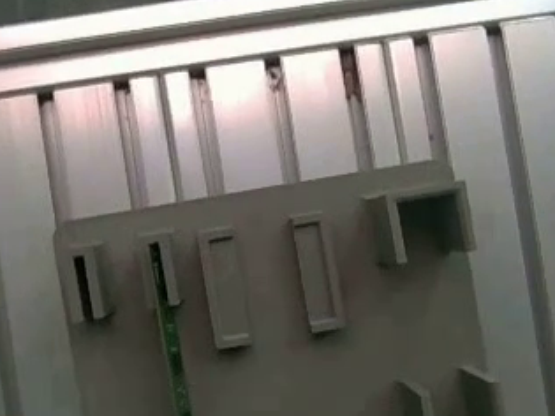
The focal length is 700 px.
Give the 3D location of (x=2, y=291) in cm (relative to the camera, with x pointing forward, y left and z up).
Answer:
(35.4, 14.2, -4.3)

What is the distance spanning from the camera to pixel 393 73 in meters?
0.373

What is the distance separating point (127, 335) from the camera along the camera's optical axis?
0.348m

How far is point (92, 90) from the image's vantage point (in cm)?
36.0

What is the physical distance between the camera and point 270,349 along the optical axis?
35.2 cm

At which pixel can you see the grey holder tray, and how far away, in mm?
[367, 381], 355 mm

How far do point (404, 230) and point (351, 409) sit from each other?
95 millimetres

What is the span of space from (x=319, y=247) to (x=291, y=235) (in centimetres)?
1.7

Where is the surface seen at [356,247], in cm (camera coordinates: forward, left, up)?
(35.8, -4.0, -2.0)

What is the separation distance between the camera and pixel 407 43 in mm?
373

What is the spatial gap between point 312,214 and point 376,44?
0.099 meters

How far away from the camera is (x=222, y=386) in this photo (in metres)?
0.350

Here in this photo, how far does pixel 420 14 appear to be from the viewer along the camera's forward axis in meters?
0.374

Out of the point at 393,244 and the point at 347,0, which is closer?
the point at 393,244

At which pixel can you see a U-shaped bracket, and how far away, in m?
[450,411], 0.356 m

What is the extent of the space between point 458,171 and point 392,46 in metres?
0.075

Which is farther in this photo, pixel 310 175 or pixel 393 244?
pixel 310 175

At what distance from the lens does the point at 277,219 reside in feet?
1.165

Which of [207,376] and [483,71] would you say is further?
[483,71]
